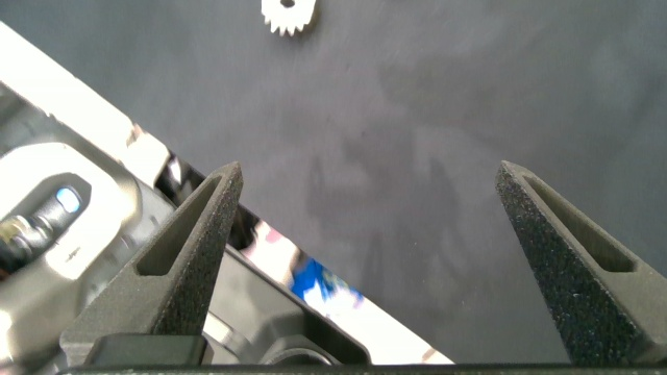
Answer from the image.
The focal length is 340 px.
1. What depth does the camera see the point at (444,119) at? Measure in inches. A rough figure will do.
Around 11 inches.
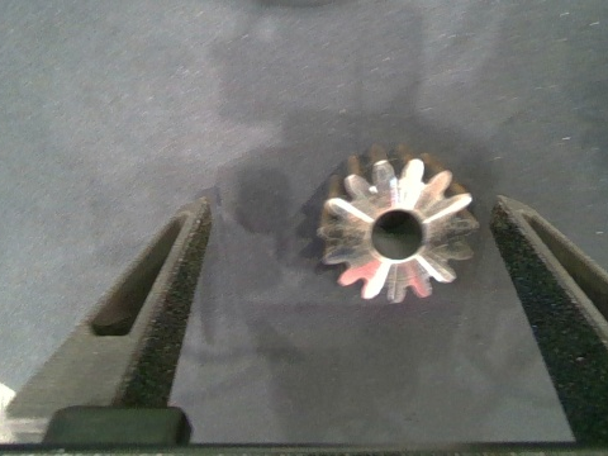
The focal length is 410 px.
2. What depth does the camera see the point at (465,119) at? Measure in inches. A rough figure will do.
Around 5 inches.
